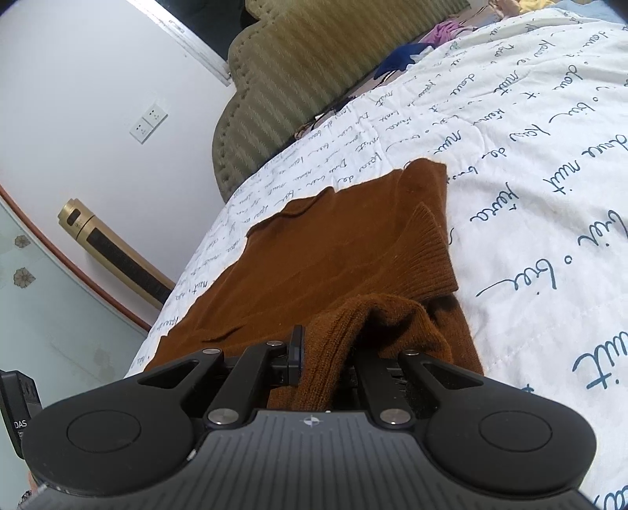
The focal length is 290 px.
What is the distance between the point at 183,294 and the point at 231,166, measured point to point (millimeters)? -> 819 millimeters.
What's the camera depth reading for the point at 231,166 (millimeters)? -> 1172 millimeters.
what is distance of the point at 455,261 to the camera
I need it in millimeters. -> 178 millimeters.
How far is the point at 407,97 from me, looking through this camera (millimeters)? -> 422 millimeters.
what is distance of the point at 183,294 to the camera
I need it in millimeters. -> 512 millimeters.
